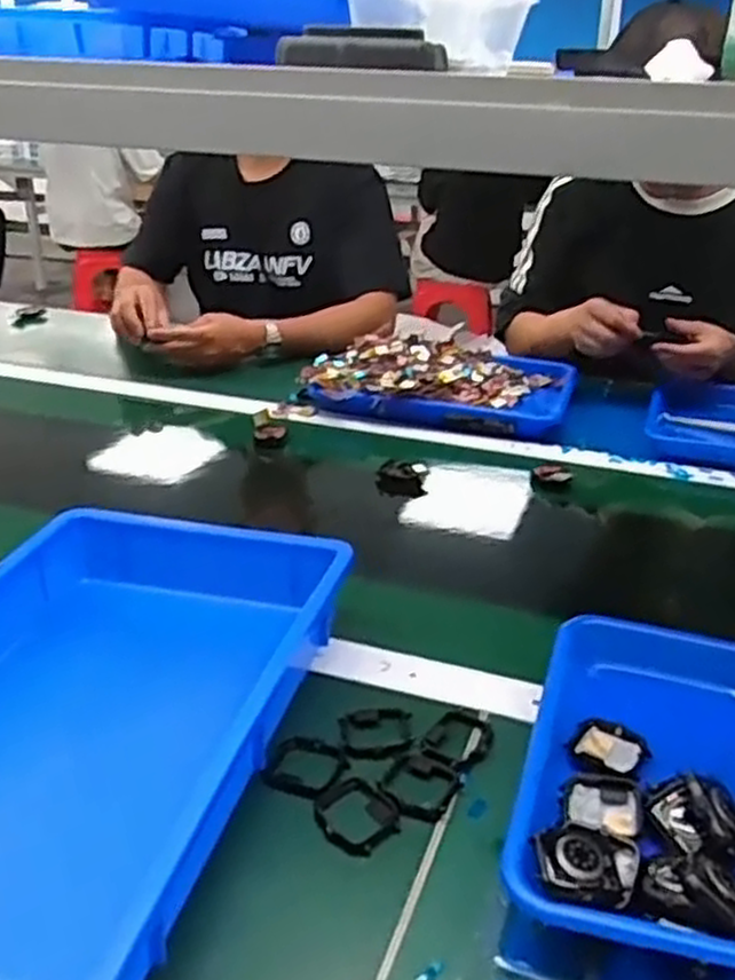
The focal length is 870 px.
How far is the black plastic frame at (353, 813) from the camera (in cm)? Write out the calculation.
Edges: (328, 842), (389, 793)
Actual size ~ 4.5 cm
Apparent size = sqrt((389 - 328)**2 + (842 - 793)**2) = 78 px
Depth = focal length * actual size / apparent size = 870 * 4.5 / 78 = 50.2 cm
